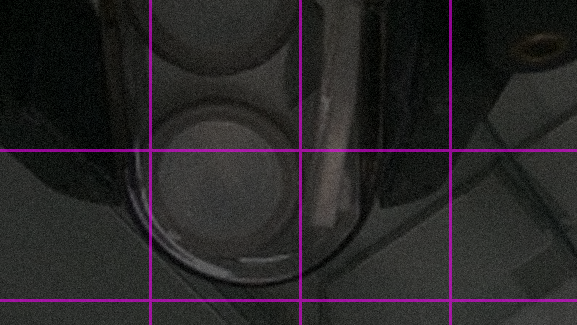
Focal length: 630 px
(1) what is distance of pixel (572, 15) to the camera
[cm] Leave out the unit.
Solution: 6.0
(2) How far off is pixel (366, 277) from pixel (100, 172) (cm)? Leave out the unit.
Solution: 10.6
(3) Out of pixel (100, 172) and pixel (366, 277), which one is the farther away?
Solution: pixel (366, 277)
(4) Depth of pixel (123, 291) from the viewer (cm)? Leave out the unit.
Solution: 18.4
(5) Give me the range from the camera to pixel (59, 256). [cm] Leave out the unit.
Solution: 18.0
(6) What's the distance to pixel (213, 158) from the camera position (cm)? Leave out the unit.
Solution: 8.3
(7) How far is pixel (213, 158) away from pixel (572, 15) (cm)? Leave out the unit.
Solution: 4.6
